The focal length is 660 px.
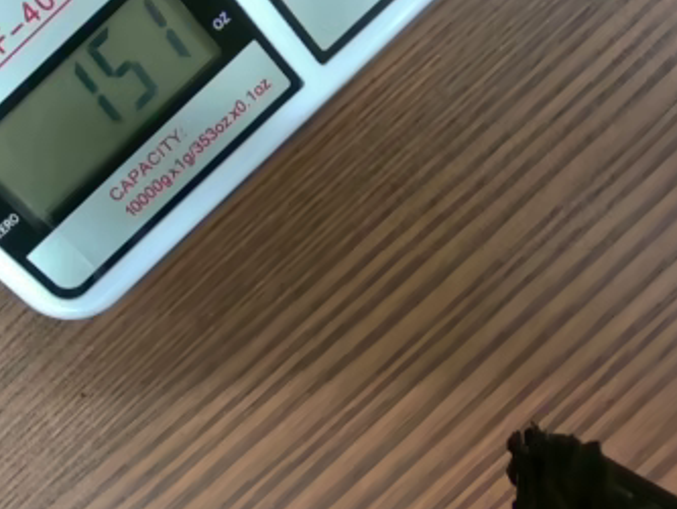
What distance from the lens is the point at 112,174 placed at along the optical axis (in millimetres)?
128

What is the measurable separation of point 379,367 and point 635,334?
74mm

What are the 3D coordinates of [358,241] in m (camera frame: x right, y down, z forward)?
(0.004, -0.003, 0.167)

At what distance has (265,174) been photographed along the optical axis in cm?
15.7

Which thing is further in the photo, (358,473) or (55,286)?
(358,473)

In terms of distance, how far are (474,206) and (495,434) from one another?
6.4 cm

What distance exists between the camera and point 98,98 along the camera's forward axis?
0.123 metres

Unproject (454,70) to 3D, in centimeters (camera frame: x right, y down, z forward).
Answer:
(2.7, -4.5, 16.5)

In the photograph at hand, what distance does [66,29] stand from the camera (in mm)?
117

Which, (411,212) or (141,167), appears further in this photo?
(411,212)

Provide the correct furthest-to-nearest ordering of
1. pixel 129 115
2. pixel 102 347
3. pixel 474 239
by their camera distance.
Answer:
1. pixel 474 239
2. pixel 102 347
3. pixel 129 115

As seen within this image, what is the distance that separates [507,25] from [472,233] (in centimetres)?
5.1

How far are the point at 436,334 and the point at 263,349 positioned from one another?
46 mm

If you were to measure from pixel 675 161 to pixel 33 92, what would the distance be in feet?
0.533

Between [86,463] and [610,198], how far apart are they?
5.94 inches

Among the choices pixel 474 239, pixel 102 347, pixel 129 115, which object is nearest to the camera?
pixel 129 115

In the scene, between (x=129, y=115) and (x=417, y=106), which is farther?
(x=417, y=106)

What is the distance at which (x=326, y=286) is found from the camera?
0.547 ft

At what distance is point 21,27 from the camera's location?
113 mm

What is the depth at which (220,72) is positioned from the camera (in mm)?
131

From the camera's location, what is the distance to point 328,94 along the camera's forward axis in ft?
0.461

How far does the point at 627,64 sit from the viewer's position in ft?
0.587

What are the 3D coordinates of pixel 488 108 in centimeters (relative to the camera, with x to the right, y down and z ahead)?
(3.6, -3.6, 17.0)
